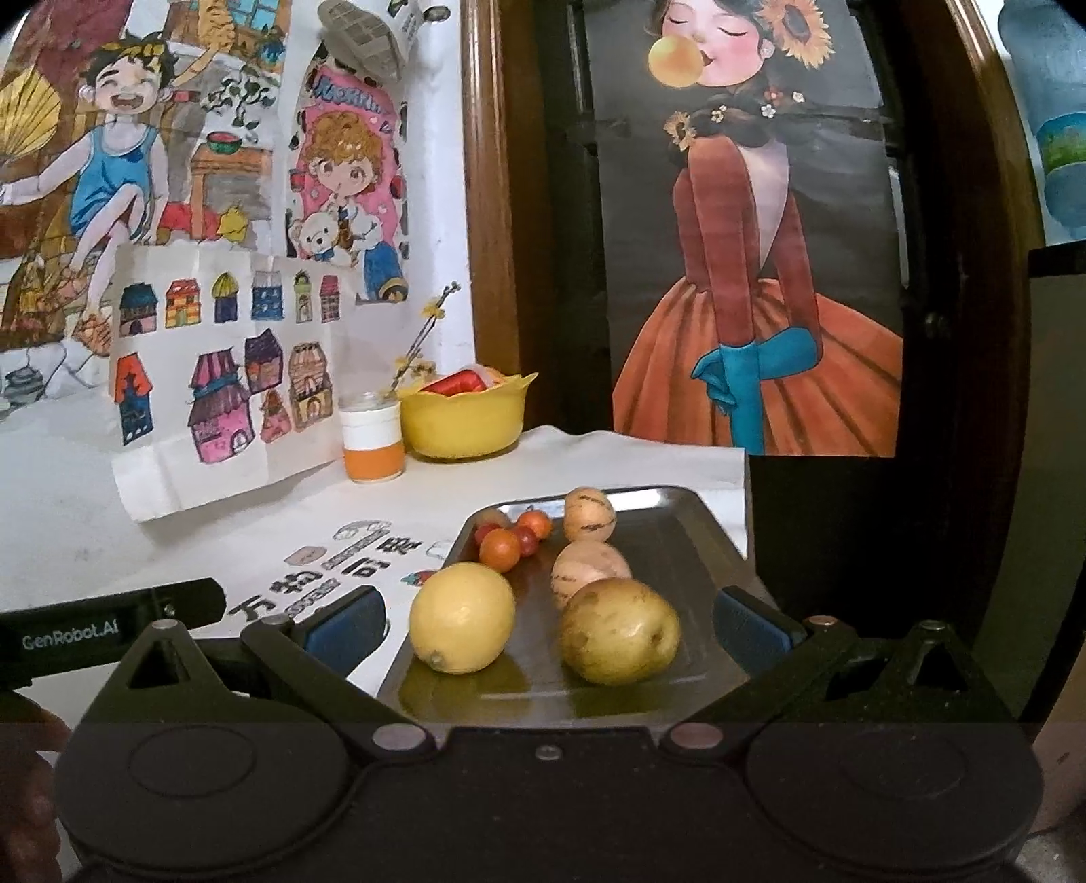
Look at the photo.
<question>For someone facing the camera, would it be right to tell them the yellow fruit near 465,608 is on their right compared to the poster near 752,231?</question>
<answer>Yes.</answer>
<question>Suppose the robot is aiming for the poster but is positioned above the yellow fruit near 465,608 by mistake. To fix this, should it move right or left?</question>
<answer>Right.</answer>
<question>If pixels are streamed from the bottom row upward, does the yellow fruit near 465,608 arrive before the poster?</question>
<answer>Yes.</answer>
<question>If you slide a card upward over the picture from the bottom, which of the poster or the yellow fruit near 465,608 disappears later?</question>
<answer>The poster.</answer>
